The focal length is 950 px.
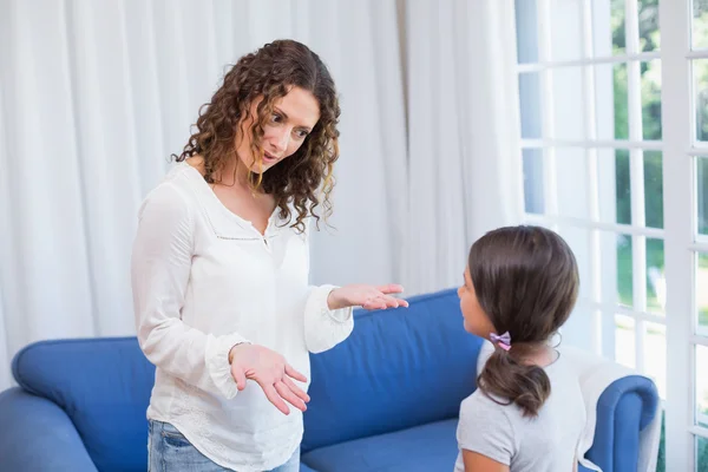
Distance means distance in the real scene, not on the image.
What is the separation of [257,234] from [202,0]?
187 centimetres

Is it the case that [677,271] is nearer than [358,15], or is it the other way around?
[677,271]

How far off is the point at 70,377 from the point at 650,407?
5.53 feet

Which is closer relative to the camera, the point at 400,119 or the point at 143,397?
the point at 143,397

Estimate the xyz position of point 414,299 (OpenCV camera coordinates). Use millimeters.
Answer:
(209, 217, 3270)

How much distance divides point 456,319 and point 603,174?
0.74 m

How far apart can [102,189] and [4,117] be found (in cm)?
40

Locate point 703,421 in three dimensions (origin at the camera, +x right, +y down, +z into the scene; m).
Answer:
(1.11, 0.59, 3.03)

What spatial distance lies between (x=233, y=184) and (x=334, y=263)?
205 centimetres

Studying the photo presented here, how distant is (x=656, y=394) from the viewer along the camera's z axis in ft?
8.77

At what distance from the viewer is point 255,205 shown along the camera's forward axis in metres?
1.93

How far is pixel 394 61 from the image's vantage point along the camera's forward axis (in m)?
3.93

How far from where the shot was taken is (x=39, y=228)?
10.5 feet

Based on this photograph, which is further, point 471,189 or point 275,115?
point 471,189

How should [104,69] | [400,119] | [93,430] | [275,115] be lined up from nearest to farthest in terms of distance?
[275,115] < [93,430] < [104,69] < [400,119]

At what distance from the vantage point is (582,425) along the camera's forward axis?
1710 millimetres

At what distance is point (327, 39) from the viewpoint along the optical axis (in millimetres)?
3844

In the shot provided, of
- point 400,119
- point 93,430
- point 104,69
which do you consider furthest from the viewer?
point 400,119

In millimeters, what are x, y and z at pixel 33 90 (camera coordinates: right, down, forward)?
(-1068, -486, 3172)

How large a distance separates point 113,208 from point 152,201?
1.69m

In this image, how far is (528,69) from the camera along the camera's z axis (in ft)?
11.7

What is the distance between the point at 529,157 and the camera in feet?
12.1

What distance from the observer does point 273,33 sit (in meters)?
3.70
